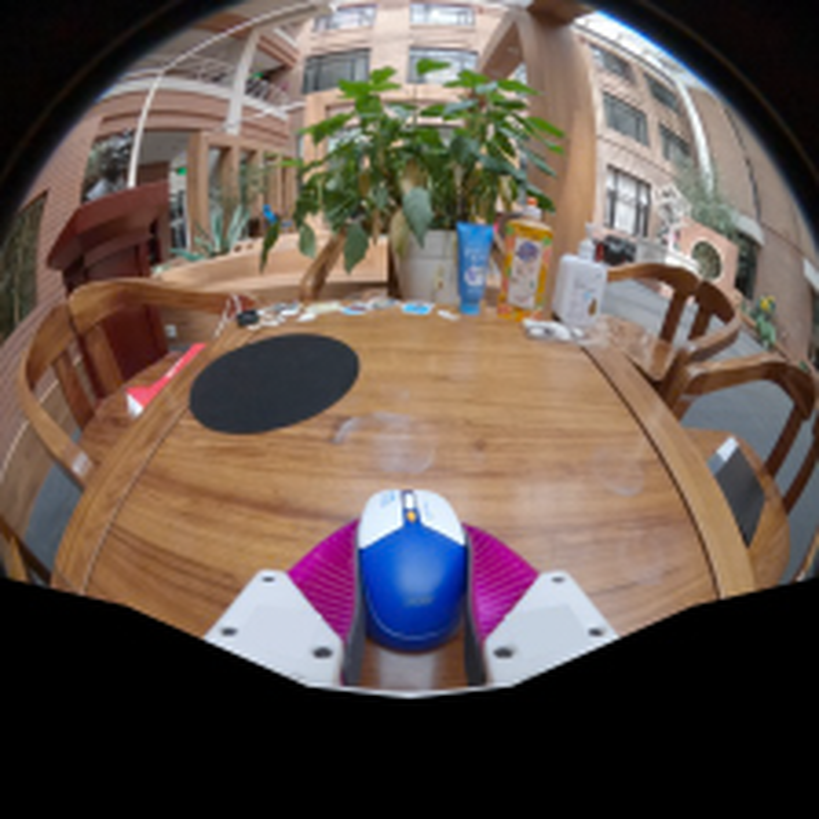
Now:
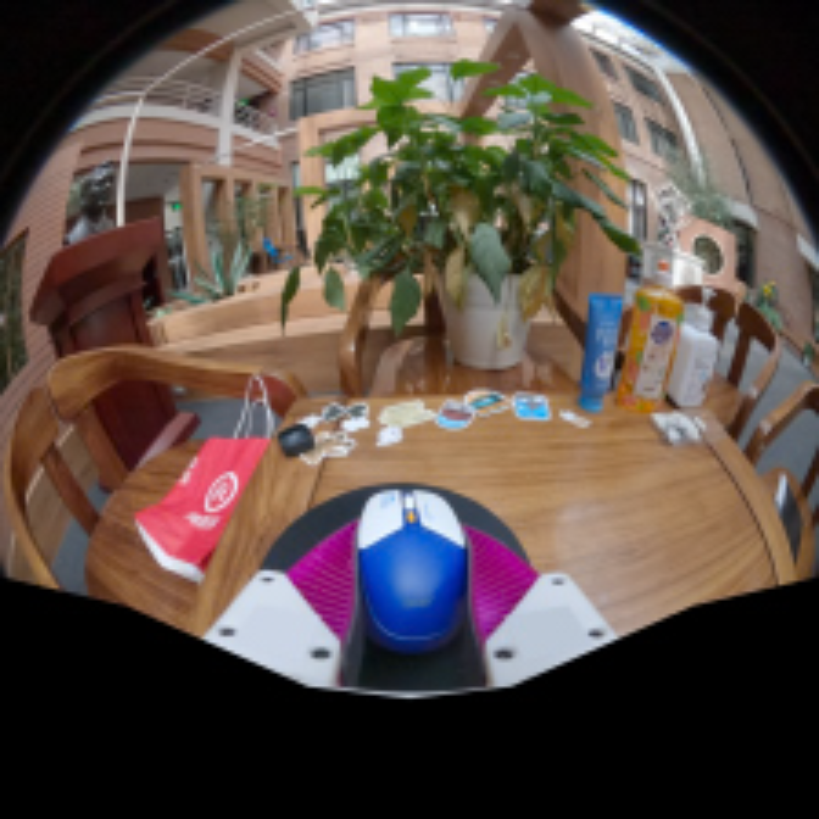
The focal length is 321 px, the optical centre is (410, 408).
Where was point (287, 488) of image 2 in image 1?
[234, 340]
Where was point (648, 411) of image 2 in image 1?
[521, 318]
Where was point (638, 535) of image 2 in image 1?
[460, 373]
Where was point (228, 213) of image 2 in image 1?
[231, 180]
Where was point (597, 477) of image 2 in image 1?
[444, 342]
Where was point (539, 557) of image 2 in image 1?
[370, 369]
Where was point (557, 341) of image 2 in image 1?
hidden
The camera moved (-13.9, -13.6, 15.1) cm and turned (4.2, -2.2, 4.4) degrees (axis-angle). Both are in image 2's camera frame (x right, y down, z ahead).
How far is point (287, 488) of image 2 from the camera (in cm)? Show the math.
Match in image 1: (234, 340)
Lens distortion: too large to triangulate
Estimated depth ~ 30.8 cm
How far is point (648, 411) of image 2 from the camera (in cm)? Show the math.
Match in image 1: (521, 318)
Lens distortion: too large to triangulate
Estimated depth ~ 36.8 cm
